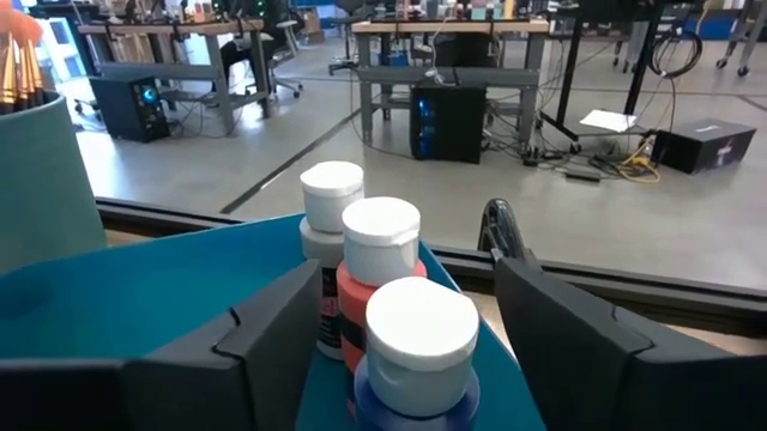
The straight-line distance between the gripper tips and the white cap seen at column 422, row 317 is 2 cm.
